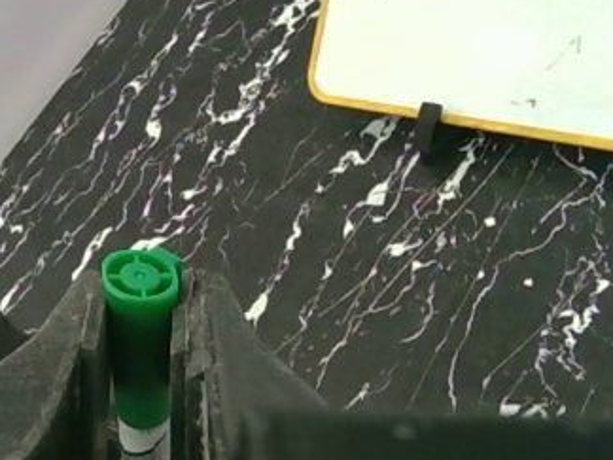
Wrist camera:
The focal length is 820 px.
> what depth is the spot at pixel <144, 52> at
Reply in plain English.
About 780 mm from the camera.
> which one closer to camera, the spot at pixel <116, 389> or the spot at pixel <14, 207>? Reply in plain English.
Looks like the spot at pixel <116, 389>.
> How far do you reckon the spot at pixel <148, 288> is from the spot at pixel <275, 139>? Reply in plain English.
approx 505 mm
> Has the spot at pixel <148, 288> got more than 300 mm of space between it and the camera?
No.
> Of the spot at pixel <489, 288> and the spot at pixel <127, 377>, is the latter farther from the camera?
No.
